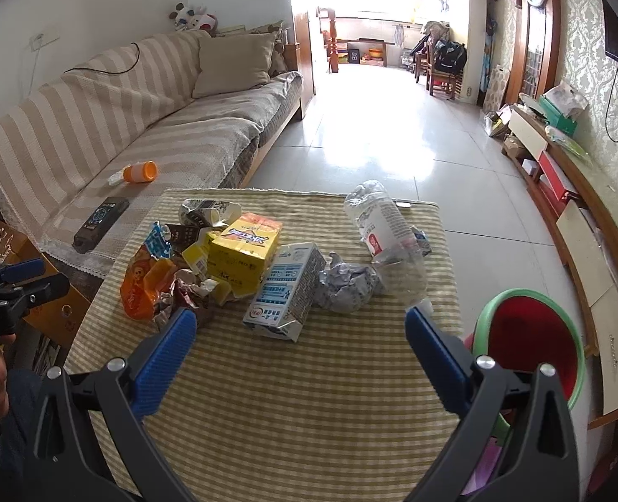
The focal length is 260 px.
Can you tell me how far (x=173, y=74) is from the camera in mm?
990

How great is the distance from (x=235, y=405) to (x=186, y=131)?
3.185ft

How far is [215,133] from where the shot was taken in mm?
792

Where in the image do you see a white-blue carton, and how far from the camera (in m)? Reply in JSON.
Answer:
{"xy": [288, 292], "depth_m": 0.260}

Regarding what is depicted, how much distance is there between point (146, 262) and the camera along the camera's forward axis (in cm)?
29.0

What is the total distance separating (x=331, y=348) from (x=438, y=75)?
2.99 meters

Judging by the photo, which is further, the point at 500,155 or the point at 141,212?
the point at 500,155

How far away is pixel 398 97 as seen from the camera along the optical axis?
2111 mm

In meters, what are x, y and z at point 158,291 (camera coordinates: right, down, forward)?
(-0.192, 0.054, 0.288)

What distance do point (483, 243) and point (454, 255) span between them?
0.18 meters

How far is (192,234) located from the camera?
36.7 centimetres

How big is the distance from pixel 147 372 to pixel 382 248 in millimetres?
247

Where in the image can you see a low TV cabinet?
(573, 207)

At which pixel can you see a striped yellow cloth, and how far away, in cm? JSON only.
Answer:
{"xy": [302, 392], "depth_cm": 23.9}

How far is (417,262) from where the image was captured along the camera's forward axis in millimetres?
270

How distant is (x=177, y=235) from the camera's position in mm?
370

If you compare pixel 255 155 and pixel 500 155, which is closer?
pixel 255 155

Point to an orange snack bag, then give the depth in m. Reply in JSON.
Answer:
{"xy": [136, 288], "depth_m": 0.281}

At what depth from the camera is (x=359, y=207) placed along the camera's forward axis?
292 millimetres

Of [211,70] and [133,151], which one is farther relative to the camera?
[211,70]

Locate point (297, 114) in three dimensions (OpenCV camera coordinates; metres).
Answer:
(-0.078, -0.999, 1.705)

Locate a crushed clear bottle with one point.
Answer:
(385, 236)
